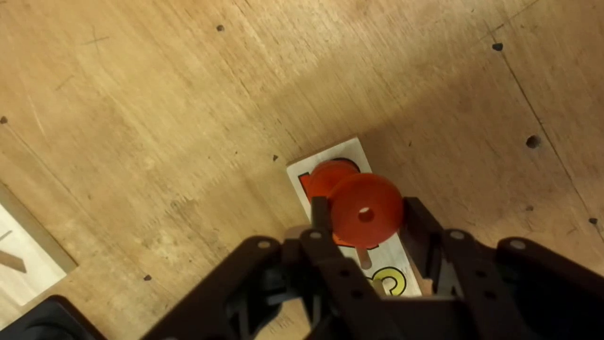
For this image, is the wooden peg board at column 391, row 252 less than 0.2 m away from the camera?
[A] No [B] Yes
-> A
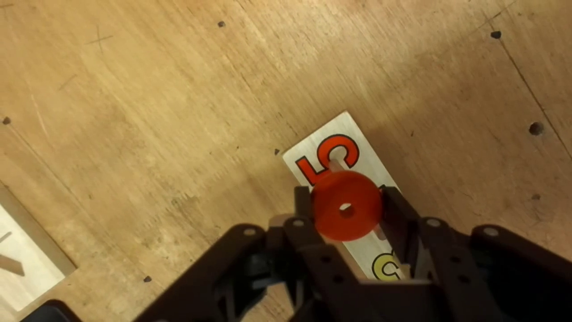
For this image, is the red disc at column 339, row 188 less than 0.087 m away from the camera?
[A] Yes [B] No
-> B
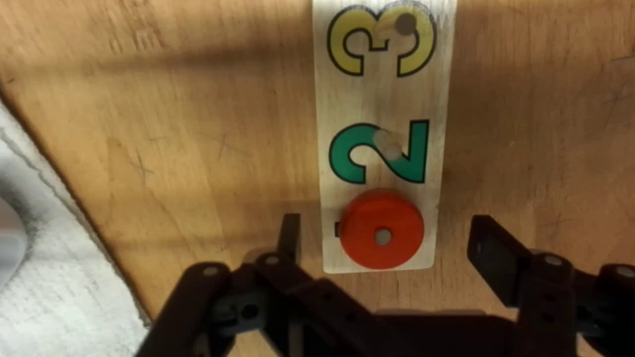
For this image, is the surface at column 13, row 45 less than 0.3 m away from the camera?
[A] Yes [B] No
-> A
